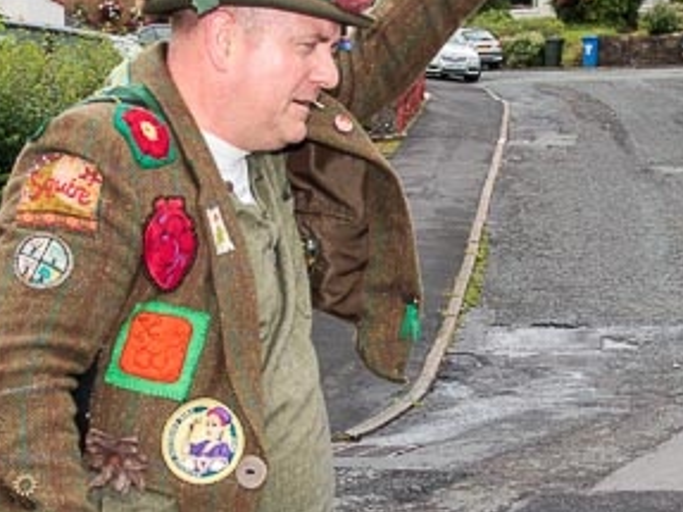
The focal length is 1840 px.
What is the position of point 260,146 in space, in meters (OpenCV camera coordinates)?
(-0.14, -0.19, 3.21)

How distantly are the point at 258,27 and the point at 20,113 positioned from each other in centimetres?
926

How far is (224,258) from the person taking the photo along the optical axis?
120 inches

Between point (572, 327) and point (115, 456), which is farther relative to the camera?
point (572, 327)

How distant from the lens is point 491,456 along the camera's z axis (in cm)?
1063

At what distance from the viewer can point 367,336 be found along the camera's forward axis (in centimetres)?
363

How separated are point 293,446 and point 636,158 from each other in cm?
2887

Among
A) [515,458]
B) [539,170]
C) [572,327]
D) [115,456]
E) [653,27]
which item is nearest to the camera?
[115,456]

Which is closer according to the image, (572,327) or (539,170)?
(572,327)

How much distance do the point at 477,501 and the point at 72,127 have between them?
21.5 feet

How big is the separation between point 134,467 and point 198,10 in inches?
30.4

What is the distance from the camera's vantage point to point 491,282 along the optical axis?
60.9 ft

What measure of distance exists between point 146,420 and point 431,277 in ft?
50.5

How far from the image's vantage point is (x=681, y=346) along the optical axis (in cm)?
1474

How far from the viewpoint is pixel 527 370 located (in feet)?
46.0

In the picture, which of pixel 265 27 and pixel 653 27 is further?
pixel 653 27

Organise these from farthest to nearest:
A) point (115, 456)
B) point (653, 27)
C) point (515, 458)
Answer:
point (653, 27), point (515, 458), point (115, 456)

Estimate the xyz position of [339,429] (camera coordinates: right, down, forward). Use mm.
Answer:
(-14, 1108, 11788)

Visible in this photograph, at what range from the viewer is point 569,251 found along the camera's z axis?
2072 centimetres

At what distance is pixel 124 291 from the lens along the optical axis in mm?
2952

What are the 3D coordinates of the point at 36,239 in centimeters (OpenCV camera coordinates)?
(-48, -3, 291)

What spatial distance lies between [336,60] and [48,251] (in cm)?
96

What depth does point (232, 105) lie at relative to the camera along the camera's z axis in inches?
125
